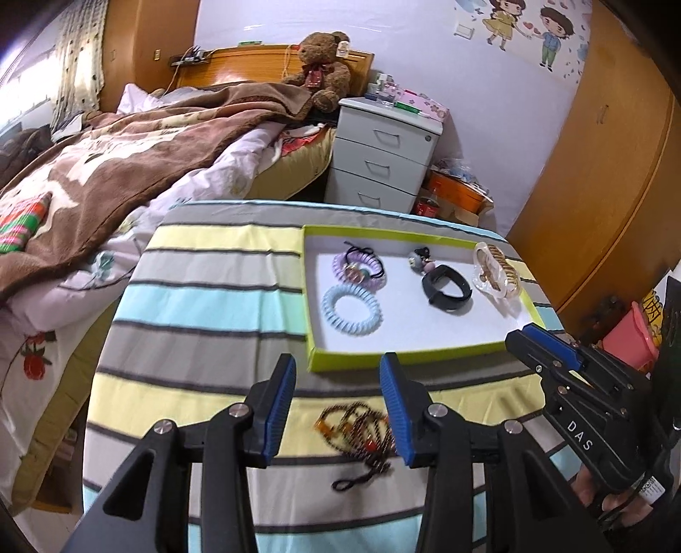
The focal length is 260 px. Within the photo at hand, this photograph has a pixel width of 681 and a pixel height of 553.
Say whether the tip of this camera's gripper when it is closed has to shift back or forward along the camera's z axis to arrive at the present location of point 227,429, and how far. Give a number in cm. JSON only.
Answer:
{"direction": "back", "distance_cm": 6.3}

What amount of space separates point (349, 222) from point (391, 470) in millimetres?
294

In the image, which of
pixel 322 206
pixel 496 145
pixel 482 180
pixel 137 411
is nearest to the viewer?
pixel 137 411

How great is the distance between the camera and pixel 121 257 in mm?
327

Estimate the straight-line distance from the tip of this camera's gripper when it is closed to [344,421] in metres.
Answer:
0.076

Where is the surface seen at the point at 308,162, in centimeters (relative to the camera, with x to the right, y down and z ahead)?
(-10.3, -48.2, 87.8)

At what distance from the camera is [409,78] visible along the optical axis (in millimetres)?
973

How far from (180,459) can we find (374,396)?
0.524 feet

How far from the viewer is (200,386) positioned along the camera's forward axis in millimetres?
172

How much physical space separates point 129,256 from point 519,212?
1.711 meters

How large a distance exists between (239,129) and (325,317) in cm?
67.3

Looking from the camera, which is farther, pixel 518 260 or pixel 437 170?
pixel 437 170

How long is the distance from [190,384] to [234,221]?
211 mm

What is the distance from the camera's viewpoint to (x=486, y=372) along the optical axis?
227mm

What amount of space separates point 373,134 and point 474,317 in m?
0.864

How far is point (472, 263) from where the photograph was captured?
342 millimetres

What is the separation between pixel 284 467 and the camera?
0.484 feet

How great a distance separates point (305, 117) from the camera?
0.887m

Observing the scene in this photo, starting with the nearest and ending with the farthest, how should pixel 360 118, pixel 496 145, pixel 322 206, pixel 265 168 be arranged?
1. pixel 322 206
2. pixel 265 168
3. pixel 360 118
4. pixel 496 145

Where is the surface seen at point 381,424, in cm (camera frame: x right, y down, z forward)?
(3.5, 10.1, 18.1)

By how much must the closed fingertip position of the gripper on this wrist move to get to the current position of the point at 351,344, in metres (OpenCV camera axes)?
(0.013, 0.009, 0.091)

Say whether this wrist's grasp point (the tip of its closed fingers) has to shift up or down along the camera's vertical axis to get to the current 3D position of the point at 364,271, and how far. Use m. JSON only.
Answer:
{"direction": "up", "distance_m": 0.056}

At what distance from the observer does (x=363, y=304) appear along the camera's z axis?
0.253 m

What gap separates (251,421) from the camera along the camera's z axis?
75 millimetres

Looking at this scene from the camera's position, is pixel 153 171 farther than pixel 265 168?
No

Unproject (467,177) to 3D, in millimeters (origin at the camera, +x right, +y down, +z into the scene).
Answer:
(667, -591, 1124)
